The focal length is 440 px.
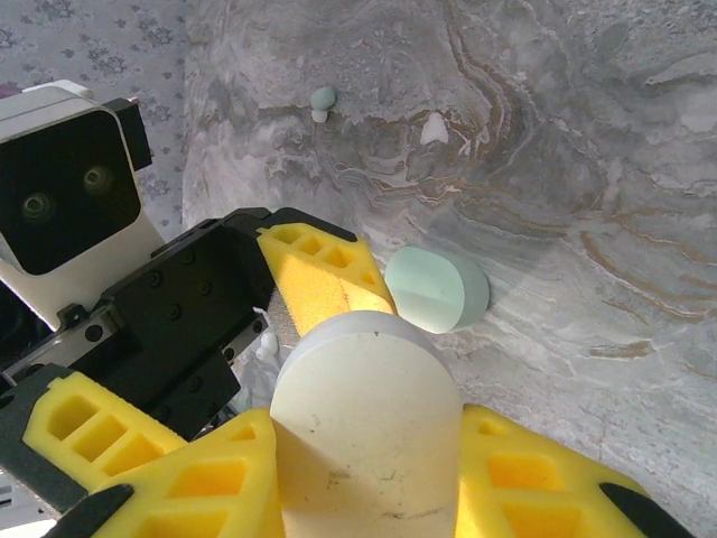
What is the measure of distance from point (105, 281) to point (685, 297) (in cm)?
20.9

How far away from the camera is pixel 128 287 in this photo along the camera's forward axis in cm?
15.2

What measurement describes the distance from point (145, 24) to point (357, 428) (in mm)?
767

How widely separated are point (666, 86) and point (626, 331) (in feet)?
0.30

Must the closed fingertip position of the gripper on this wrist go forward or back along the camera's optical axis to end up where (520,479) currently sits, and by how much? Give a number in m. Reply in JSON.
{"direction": "back", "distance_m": 0.023}

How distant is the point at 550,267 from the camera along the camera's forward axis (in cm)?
19.5

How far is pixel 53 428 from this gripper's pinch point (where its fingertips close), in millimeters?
79

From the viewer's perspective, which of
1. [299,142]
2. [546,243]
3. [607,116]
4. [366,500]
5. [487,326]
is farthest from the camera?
[299,142]

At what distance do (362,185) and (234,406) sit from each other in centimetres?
34.3

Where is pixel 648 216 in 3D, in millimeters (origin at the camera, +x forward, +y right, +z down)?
(163, 108, -20)

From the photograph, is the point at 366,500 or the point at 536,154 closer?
the point at 366,500

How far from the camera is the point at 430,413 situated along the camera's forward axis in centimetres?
8.2

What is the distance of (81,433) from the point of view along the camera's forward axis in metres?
0.11

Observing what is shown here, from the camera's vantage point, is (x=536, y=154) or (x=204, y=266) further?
(x=536, y=154)

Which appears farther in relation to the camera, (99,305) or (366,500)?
(99,305)

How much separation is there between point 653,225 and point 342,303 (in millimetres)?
120

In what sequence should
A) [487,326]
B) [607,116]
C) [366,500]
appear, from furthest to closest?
1. [487,326]
2. [607,116]
3. [366,500]

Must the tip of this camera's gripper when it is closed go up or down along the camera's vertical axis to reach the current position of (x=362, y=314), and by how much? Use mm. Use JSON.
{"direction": "up", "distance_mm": 26}

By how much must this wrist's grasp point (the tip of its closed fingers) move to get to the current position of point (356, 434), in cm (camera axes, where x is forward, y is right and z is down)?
(-1.1, -0.2, -0.4)

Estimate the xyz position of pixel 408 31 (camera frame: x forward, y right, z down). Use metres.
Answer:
(0.263, 0.029, -0.144)

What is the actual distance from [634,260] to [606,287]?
1.5 cm

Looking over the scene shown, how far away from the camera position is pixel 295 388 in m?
0.08

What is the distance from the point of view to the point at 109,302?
15.1cm

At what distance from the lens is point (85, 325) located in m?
0.15

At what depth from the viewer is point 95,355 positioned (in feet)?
0.51

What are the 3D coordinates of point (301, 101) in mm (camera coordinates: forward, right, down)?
(368, -49, -142)

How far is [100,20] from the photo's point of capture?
0.62 m
